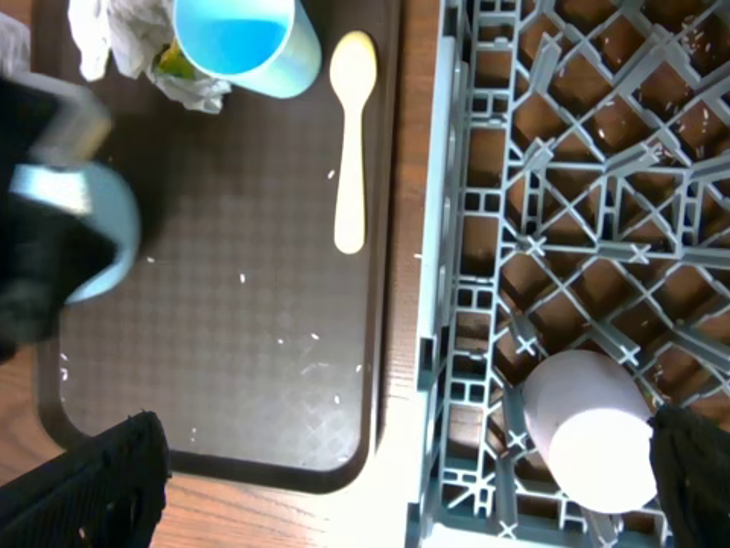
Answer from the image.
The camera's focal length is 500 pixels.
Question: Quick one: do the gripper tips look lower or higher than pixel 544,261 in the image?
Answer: lower

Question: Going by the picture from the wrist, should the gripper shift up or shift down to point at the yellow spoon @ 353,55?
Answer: up

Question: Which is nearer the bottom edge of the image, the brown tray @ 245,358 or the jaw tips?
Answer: the jaw tips

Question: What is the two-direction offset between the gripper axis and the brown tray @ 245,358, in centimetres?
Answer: left 12.4 centimetres / down 15.6 centimetres

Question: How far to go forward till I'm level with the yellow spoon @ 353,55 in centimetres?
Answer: 31.4 centimetres

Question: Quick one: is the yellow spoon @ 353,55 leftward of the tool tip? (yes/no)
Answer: yes

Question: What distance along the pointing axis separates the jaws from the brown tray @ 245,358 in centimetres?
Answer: 25.7 centimetres

